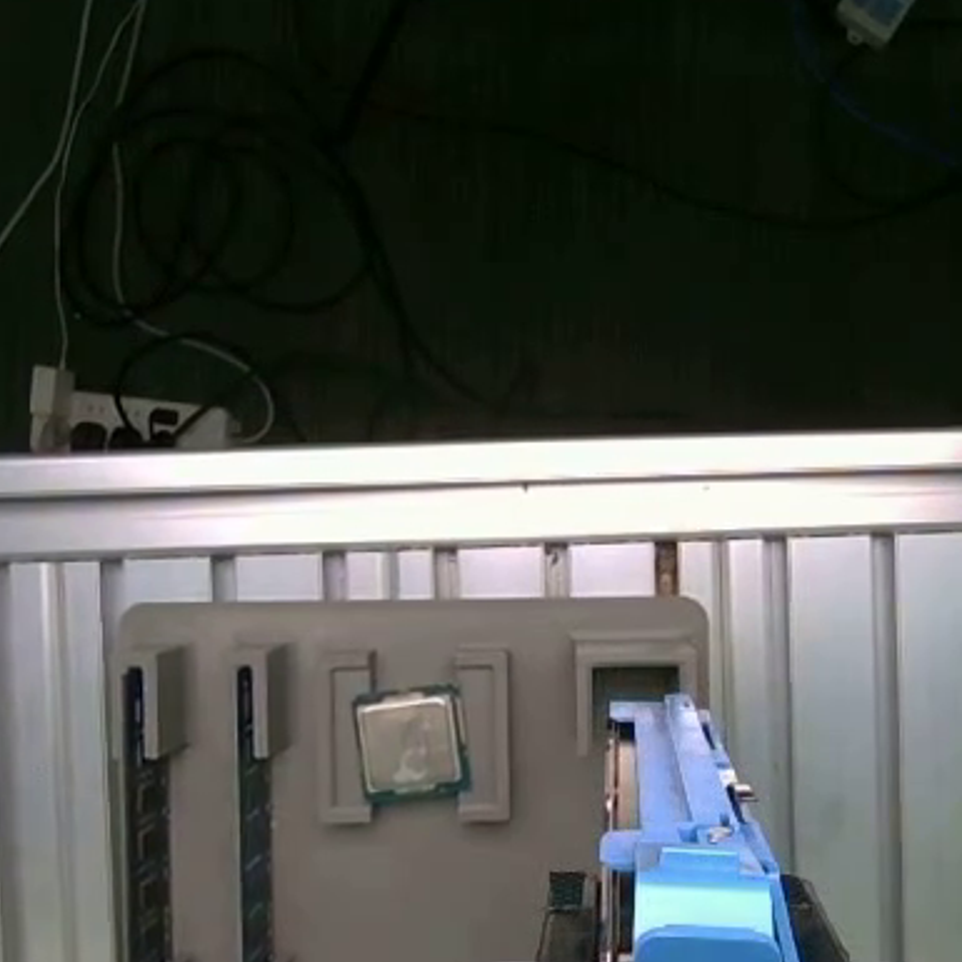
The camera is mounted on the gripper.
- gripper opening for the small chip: 1.4 inches.
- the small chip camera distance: 13.3 inches.
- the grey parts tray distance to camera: 13.7 inches.
